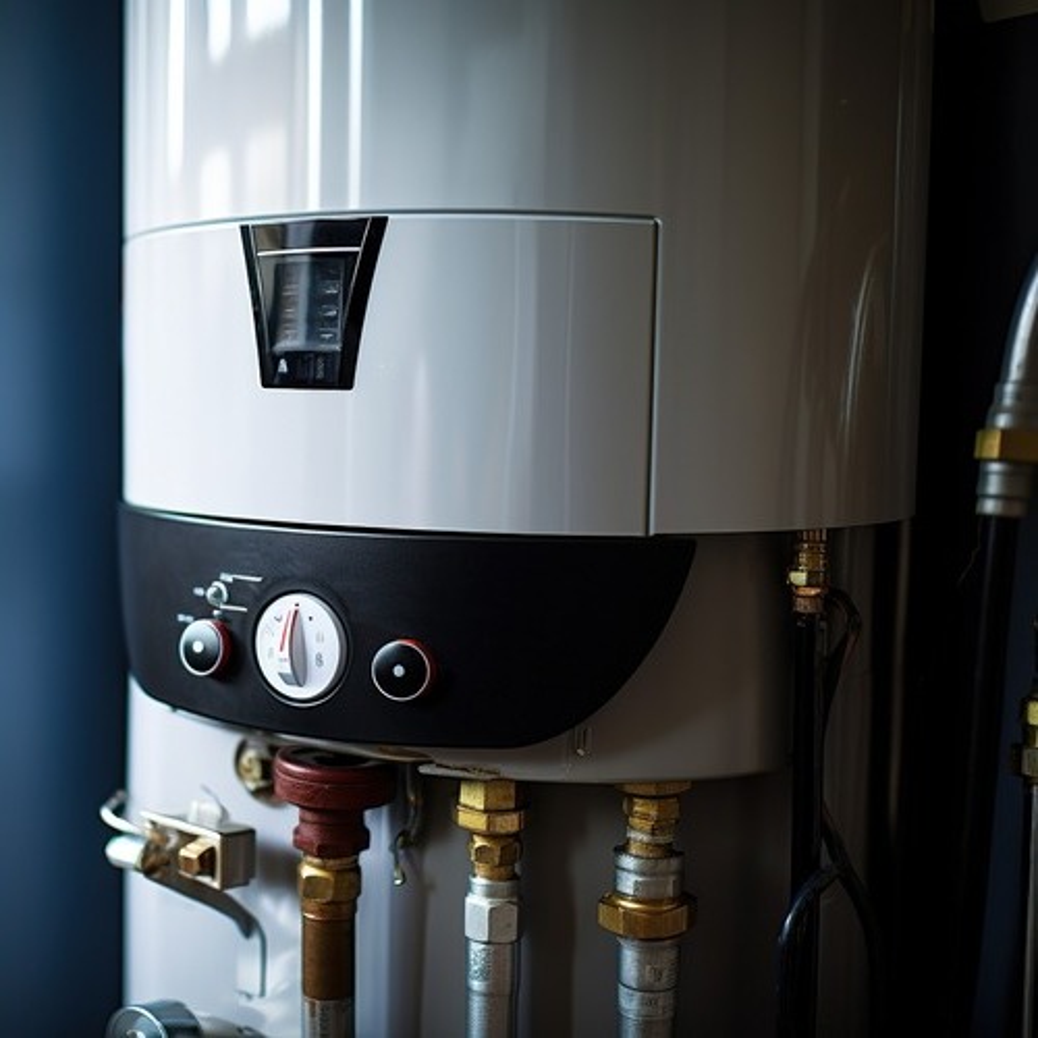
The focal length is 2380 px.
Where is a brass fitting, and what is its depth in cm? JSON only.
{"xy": [648, 868], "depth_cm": 113.2}
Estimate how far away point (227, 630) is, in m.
1.140
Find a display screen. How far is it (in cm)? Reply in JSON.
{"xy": [310, 297], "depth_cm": 111.0}
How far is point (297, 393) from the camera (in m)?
1.108
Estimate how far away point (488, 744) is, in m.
1.097
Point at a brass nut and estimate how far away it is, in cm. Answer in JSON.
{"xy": [646, 916], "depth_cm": 113.0}
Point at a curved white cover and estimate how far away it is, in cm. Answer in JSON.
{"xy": [428, 385], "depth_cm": 108.2}
